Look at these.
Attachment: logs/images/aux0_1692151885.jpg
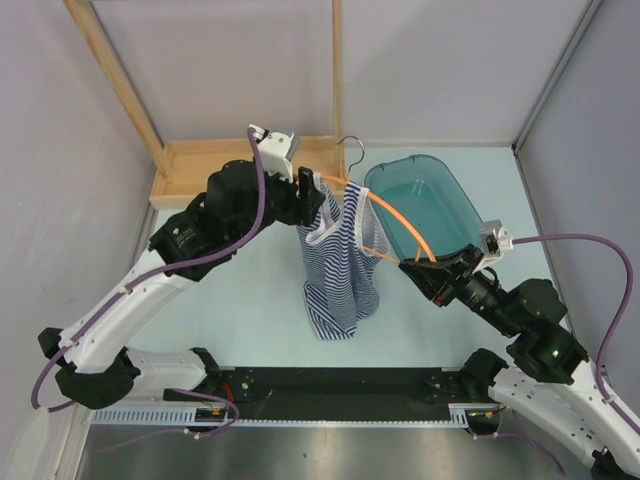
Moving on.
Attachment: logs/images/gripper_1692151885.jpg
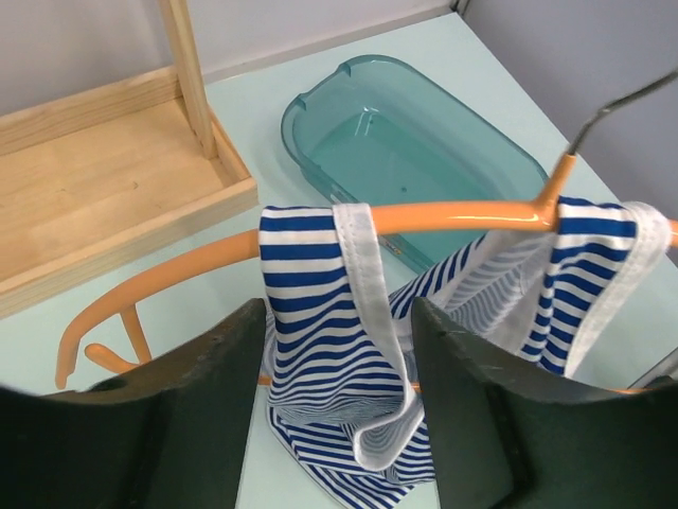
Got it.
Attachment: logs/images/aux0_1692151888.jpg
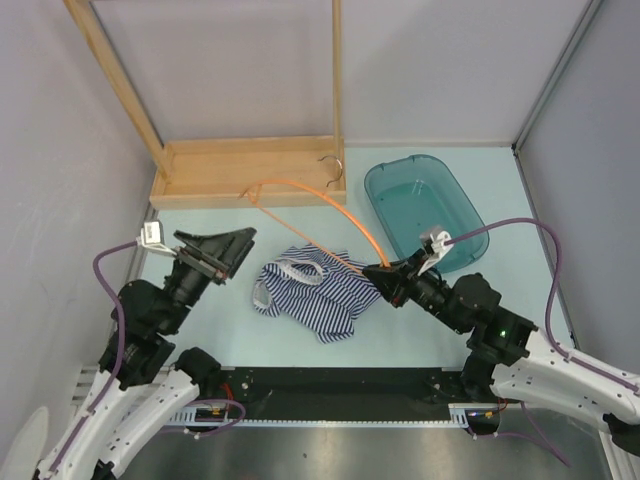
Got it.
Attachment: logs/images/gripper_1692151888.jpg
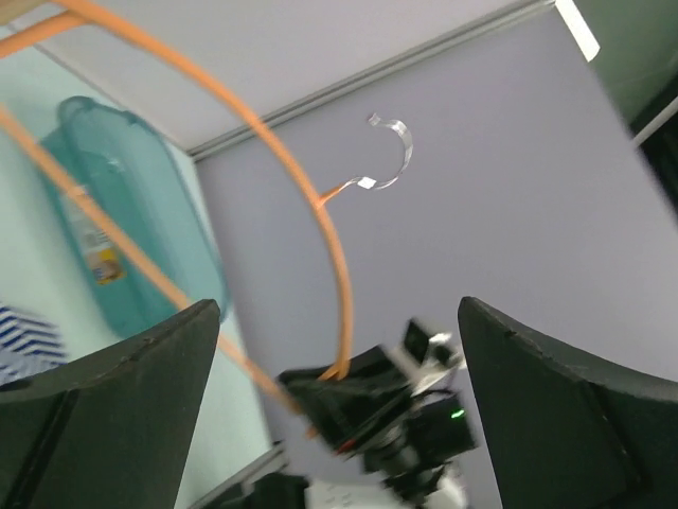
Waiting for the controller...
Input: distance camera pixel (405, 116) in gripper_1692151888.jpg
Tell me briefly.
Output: It's about 99.7 cm away.
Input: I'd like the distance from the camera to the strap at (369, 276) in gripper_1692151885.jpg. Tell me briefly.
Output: 12.8 cm.
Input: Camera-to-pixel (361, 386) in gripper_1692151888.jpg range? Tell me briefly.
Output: Looks like 37.9 cm.
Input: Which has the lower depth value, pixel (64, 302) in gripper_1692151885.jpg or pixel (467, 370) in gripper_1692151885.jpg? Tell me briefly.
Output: Should be pixel (467, 370) in gripper_1692151885.jpg.
